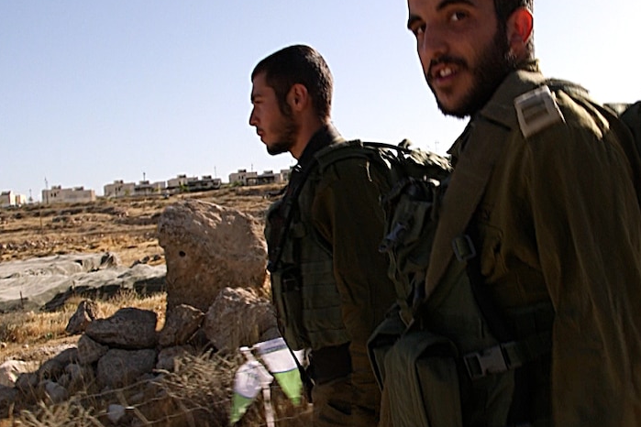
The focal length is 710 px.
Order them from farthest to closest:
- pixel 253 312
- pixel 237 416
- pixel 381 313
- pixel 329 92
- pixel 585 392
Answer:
pixel 253 312
pixel 237 416
pixel 329 92
pixel 381 313
pixel 585 392

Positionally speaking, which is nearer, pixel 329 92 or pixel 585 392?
pixel 585 392

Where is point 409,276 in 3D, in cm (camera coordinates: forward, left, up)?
(162, -20, -14)

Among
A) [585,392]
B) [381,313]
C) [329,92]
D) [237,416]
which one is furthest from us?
[237,416]

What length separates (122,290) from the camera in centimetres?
1211

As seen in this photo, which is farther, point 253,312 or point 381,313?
point 253,312

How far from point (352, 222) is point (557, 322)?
1148 millimetres

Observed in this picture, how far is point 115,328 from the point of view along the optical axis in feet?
22.5

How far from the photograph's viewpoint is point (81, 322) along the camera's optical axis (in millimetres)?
8689

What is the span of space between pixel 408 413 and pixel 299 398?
10.4 feet

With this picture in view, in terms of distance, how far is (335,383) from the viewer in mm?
2408

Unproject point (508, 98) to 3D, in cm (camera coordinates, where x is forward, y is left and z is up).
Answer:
(137, -37, 23)

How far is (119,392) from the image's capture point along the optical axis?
19.7ft

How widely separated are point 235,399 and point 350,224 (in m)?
2.64

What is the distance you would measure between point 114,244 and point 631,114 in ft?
93.3

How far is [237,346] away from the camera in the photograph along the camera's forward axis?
6.23 metres

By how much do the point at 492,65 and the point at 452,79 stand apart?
0.30ft

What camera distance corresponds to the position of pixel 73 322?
8.80m

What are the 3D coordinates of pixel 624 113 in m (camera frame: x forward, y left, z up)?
(1.48, -0.64, 0.21)

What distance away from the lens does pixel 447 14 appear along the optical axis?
5.09 feet

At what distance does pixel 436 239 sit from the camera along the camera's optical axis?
4.71 ft

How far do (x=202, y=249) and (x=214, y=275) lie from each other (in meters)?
0.31
